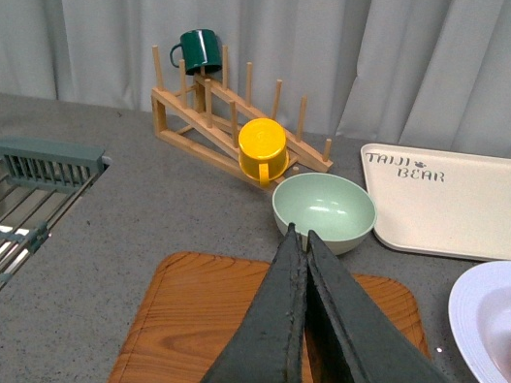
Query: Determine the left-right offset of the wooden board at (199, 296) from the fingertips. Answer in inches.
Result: That's 3.0 in left.
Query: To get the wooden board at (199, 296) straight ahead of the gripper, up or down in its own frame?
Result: Shift down.
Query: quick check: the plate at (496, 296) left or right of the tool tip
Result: Going by the photo, right.
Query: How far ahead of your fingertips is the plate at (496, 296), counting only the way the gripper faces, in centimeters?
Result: Around 22.9 cm to go.
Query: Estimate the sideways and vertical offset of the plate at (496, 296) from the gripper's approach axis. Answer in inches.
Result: Move 10.3 in right and 10.9 in down.
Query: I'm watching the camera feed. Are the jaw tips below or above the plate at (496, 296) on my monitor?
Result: In the camera image, the jaw tips are above the plate at (496, 296).
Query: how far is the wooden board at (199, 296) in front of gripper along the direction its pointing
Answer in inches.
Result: About 8.7 in along the axis.
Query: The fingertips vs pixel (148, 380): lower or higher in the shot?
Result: In the shot, the fingertips appear higher than pixel (148, 380).
